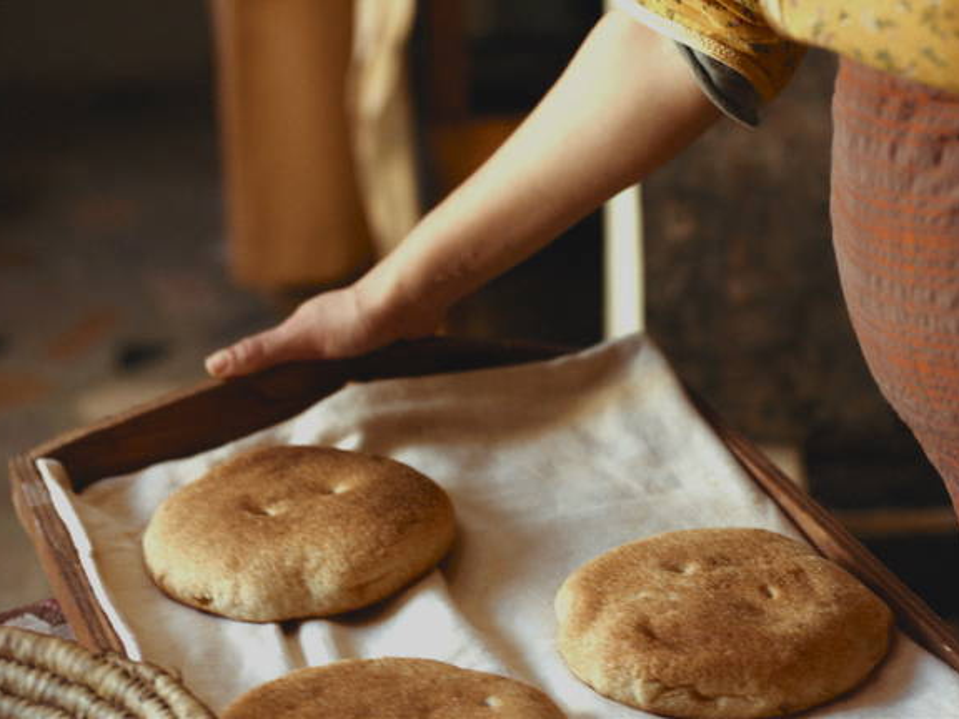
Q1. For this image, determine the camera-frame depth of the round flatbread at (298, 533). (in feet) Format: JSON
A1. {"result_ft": 4.4}

